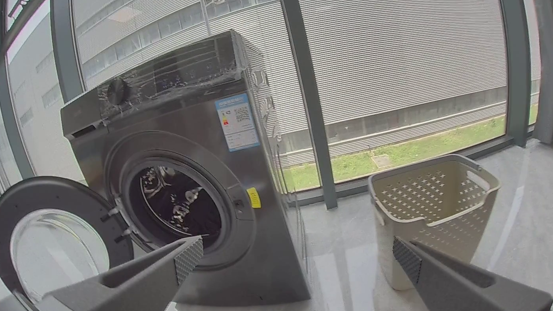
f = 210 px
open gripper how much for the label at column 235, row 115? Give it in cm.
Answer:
roughly 6.6 cm
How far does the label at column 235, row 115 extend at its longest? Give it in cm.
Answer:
roughly 10.6 cm
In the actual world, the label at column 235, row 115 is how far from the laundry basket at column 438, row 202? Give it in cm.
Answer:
roughly 78.9 cm
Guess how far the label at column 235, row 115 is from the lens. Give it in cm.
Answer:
roughly 39.6 cm
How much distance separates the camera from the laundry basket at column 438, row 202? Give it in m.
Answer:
roughly 0.671 m
